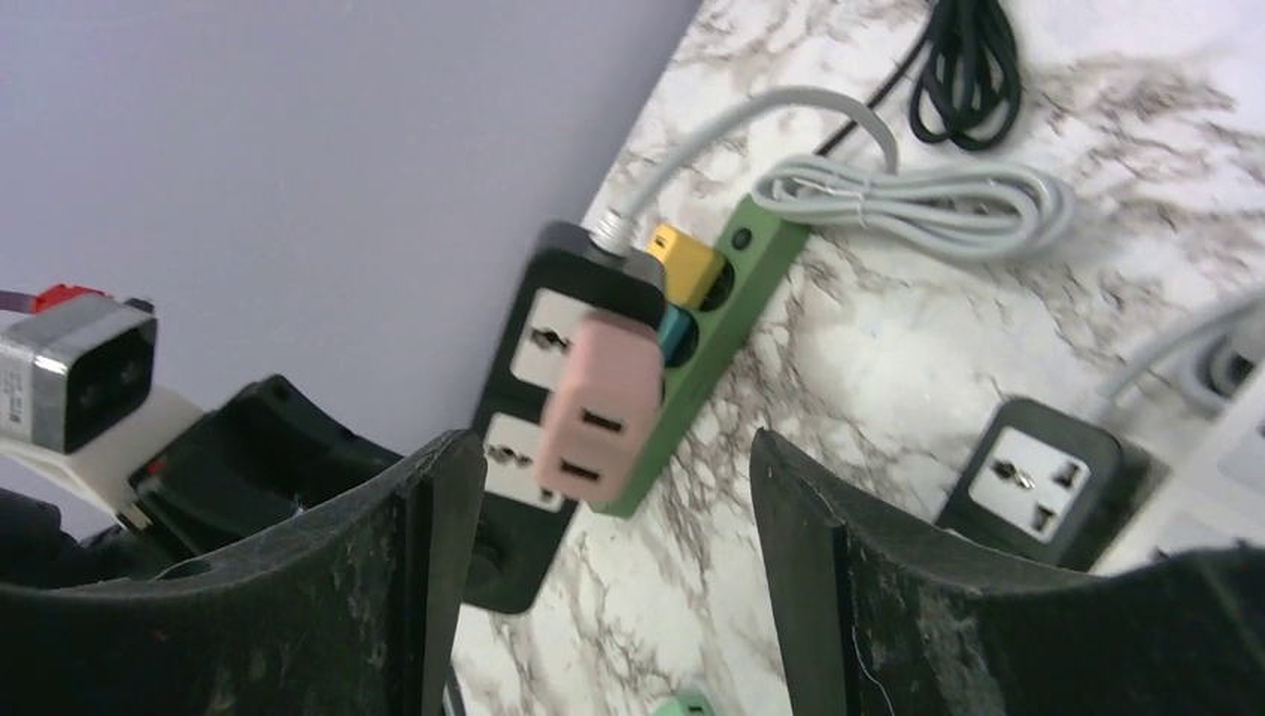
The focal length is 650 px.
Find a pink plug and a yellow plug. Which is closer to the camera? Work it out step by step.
Pink plug: pixel (598, 413), depth ~ 17.0 cm
Yellow plug: pixel (691, 261), depth ~ 41.0 cm
Comparison: 17.0 < 41.0
Closer: pink plug
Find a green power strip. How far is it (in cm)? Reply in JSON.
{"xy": [761, 242], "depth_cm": 41.2}
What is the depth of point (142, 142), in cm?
50.4
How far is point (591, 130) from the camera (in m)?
0.657
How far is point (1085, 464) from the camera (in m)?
0.241
